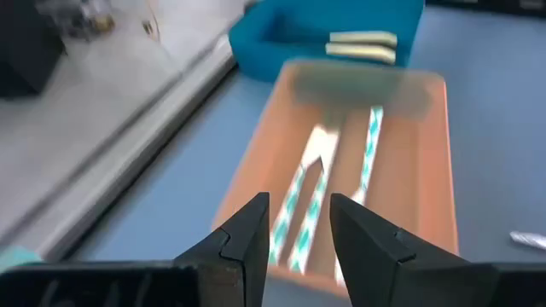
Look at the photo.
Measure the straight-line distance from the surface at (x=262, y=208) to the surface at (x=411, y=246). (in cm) About 4.4 cm.
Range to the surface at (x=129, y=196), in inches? 13.0 in from the camera.
